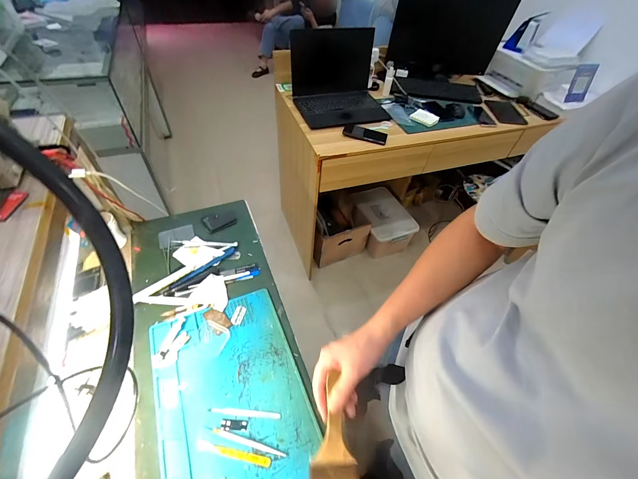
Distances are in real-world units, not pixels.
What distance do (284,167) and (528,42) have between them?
125.6 centimetres

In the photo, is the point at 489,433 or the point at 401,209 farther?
the point at 401,209

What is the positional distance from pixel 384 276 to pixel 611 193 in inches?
58.53

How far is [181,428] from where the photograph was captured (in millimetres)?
473

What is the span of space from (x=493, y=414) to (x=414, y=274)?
186 mm

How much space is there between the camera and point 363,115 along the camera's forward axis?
1.148m

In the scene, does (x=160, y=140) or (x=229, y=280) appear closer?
(x=229, y=280)

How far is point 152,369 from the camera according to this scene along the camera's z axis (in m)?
0.526

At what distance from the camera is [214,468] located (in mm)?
445

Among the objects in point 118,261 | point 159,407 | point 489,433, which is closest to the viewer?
point 118,261

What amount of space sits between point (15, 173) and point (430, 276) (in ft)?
1.947

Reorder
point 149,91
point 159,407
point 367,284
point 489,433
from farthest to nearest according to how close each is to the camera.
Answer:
point 149,91
point 367,284
point 159,407
point 489,433

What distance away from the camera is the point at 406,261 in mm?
1685

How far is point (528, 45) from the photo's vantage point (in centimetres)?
131.2

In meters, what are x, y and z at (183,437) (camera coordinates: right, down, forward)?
(-0.222, 0.323, 0.466)

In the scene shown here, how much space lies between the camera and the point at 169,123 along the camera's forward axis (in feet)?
7.404

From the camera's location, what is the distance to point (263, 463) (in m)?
0.454

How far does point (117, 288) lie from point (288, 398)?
1.329 ft

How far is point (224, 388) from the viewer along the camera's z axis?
51.9 cm

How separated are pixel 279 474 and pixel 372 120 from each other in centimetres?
112.2

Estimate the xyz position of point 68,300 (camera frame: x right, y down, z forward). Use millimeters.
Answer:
(-329, 79, 373)

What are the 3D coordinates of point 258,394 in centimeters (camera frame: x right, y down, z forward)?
(-11.1, 28.2, 51.8)

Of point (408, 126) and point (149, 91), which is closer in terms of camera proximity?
point (408, 126)
